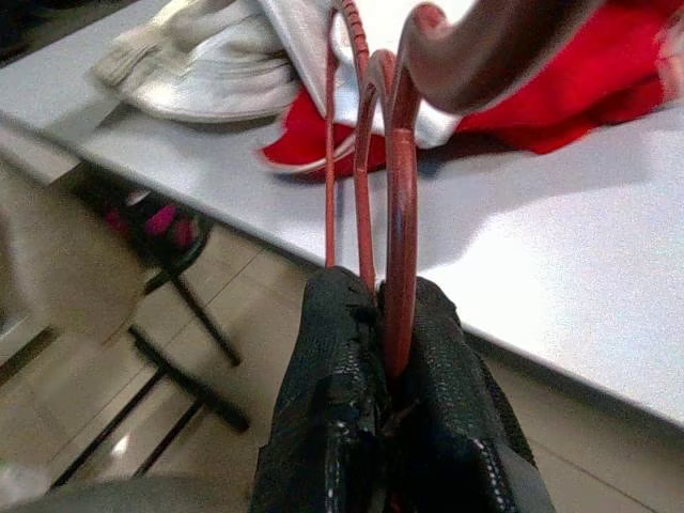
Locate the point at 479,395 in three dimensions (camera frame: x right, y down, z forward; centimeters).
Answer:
(1.9, 2.0, 6.0)

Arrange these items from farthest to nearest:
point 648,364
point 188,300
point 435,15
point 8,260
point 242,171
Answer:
point 188,300 → point 8,260 → point 242,171 → point 648,364 → point 435,15

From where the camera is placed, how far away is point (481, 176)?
22.2cm

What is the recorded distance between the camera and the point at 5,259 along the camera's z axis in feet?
1.844

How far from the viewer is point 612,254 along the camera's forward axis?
17.8cm

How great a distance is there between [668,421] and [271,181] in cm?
21.0

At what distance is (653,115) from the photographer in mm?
227

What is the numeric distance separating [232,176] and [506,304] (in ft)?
0.580

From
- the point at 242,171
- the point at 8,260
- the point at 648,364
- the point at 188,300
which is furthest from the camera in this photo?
the point at 188,300

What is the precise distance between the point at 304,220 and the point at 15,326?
3.862 ft

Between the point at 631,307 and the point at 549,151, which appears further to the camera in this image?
the point at 549,151

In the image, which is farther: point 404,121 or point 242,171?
point 242,171

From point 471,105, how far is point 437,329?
34 millimetres

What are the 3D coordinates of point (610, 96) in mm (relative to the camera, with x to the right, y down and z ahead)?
(131, -77, 212)

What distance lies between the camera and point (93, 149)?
0.336m

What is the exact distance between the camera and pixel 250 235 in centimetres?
23.7

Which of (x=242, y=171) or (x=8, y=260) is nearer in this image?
(x=242, y=171)

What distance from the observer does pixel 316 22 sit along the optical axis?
24.6 centimetres

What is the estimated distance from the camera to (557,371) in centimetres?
15.3

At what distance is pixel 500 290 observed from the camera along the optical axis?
178 mm

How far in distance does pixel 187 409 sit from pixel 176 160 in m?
0.800

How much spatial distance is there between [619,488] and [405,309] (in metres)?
0.850

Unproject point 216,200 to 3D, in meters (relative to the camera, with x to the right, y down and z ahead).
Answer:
(-0.075, -0.031, 0.255)
